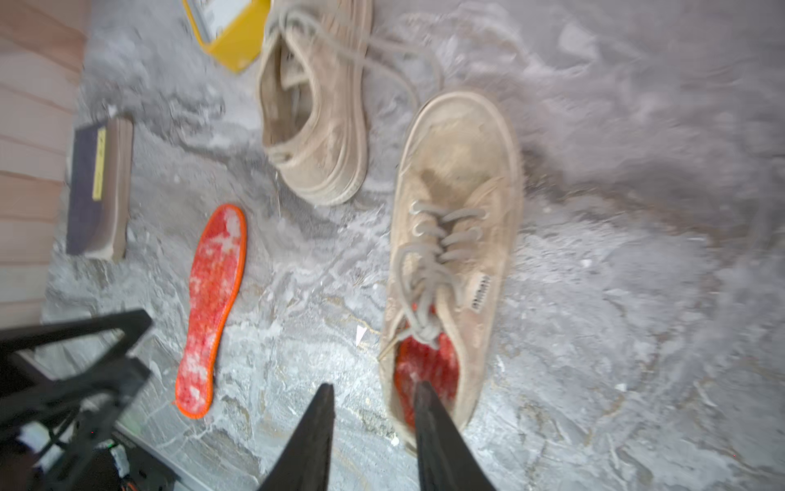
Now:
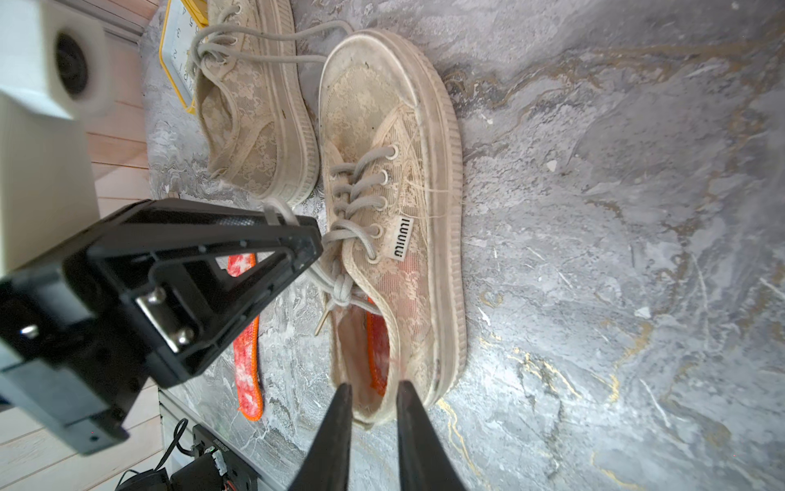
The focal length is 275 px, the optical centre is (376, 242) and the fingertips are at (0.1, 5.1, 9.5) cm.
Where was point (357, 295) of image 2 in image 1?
[438, 337]
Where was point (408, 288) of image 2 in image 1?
[475, 338]
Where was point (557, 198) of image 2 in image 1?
[584, 288]
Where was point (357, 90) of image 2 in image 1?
[457, 141]
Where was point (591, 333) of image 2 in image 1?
[582, 394]
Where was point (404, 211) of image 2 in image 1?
[486, 270]
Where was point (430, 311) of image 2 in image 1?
[481, 359]
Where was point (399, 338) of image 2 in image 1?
[465, 382]
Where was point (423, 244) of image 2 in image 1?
[491, 301]
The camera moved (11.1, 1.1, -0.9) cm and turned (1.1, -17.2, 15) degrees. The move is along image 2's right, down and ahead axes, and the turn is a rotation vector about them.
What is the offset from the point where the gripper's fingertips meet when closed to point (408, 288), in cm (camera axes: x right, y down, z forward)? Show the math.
In image 1: (475, 338)
Lens distortion: small
With the camera's turn undone = (475, 338) rotated by (-1.1, 17.2, -15) degrees = (612, 316)
Parallax in x = 612 - 408 = 204 px
Pixels from centre = 612 - 376 = 236 px
Depth = (focal length * move right - pixels from centre * move ahead) / parallax = (275 * 11.1 - 236 * (-0.9)) / 204 = (3052.5 - (-212.4)) / 204 = 3264.9 / 204 = 16.0 cm
Right of the camera: about 1.8 cm
Down from the camera: about 2.5 cm
Offset = (right, down, depth) - fingertips = (1.8, 2.5, 16.0) - (0.1, 5.1, 9.5) = (1.7, -2.6, 6.5) cm
Would closing now pinch that exact spot? no
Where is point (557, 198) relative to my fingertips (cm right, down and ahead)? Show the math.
In image 1: (584, 288)
Lens distortion: small
With the camera's turn undone = (584, 288) rotated by (-1.1, 17.2, -15) degrees = (767, 222)
Parallax in x = 767 - 557 = 210 px
Pixels from centre = 767 - 376 = 391 px
Depth = (focal length * move right - pixels from centre * move ahead) / parallax = (275 * 11.1 - 391 * (-0.9)) / 210 = (3052.5 - (-351.9)) / 210 = 3404.4 / 210 = 16.2 cm
Right of the camera: about 10.7 cm
Down from the camera: about -2.4 cm
Offset = (right, down, depth) - fingertips = (10.7, -2.4, 16.2) - (0.1, 5.1, 9.5) = (10.6, -7.5, 6.7) cm
Would closing now pinch that exact spot? no
